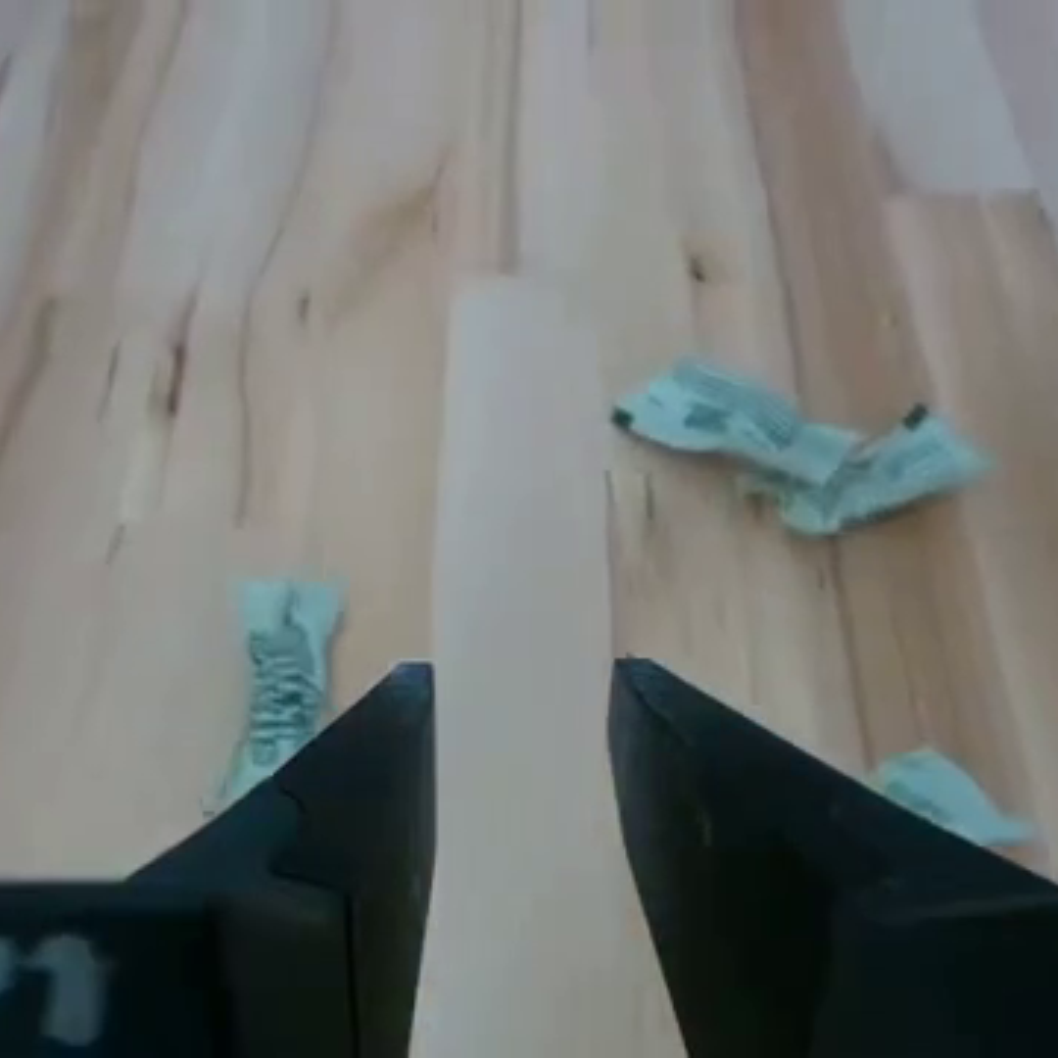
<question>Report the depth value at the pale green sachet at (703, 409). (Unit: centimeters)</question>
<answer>24.2 centimeters</answer>
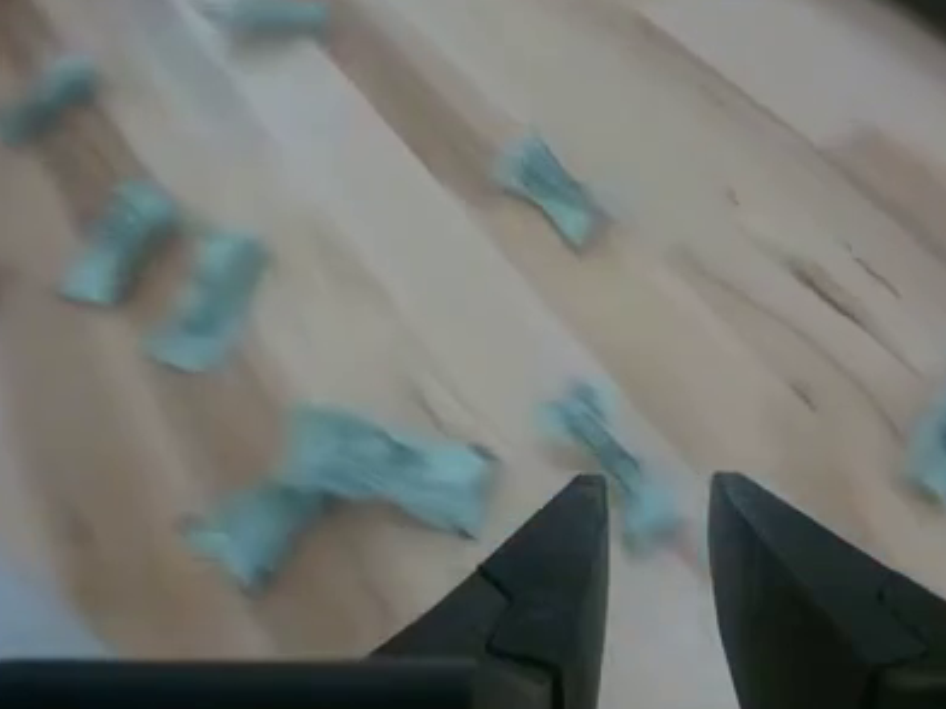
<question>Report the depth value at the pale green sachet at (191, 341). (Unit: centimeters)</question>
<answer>27.7 centimeters</answer>
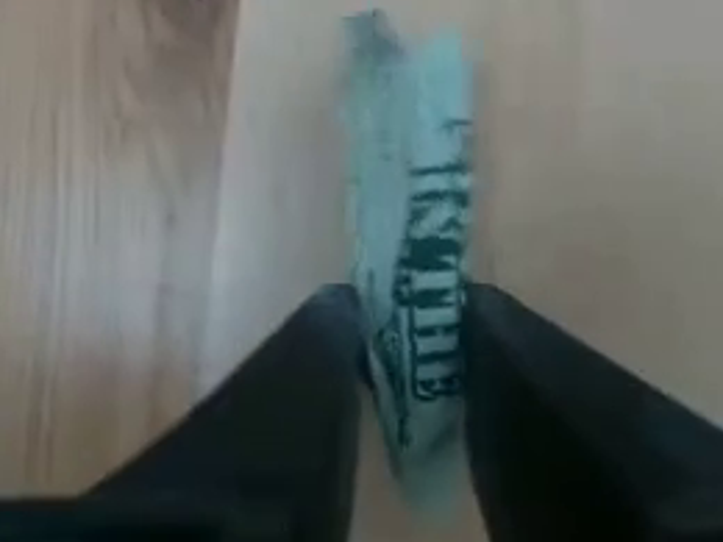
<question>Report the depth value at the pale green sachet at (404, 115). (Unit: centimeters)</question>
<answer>10.6 centimeters</answer>
